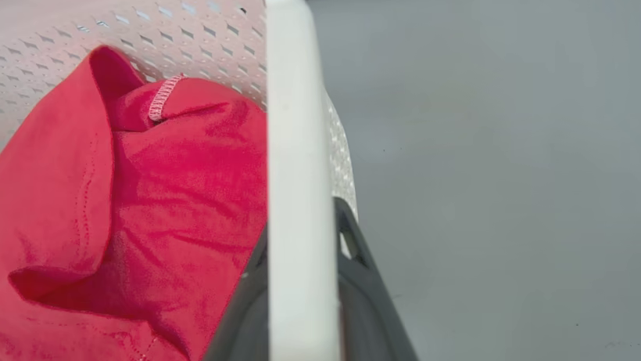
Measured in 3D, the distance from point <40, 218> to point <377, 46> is 7.7 inches.
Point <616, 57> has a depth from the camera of 7.3 inches.
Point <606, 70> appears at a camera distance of 7.3 inches.
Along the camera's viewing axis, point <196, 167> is 6.9 inches out.
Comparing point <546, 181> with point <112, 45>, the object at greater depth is point <546, 181>.
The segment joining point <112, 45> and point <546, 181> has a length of 8.4 inches.
